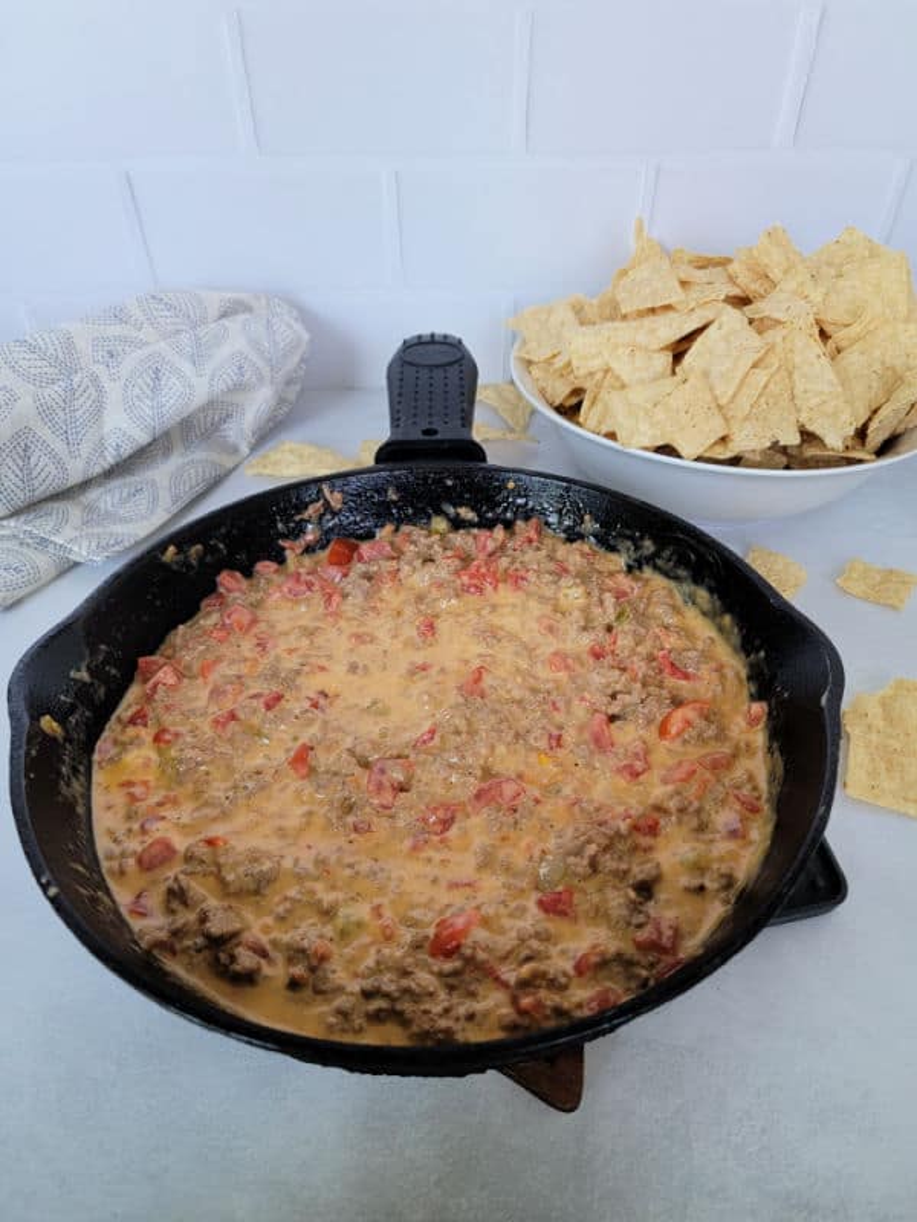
Prompt: Verify: width of the black silicone grip > 100 millimeters?
Response: no

Prompt: Which has more distance from the camera: the scattered tortilla chip located at (298, 460) or the tortilla chip located at (818, 390)?
Response: Out of the tortilla chip located at (818, 390) and the scattered tortilla chip located at (298, 460), the one further from the camera is the scattered tortilla chip.

Prompt: Measure how far the tortilla chip located at (818, 390) and the black silicone grip located at (431, 402) are from each other. I need it in millimeters.
Response: The estimated distance from the black silicone grip located at (431, 402) to the tortilla chip located at (818, 390) is 189 millimeters.

